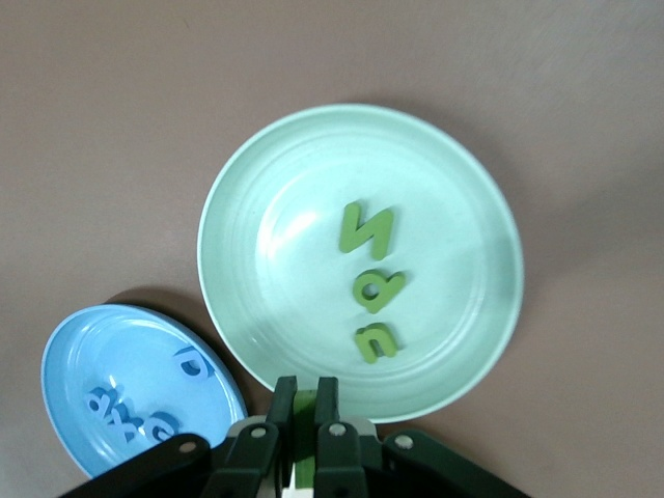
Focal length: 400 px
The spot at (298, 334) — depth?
That's 11.1 in.

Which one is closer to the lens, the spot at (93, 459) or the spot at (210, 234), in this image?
I'd say the spot at (210, 234).

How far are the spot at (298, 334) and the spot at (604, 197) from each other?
8.0 in or so.

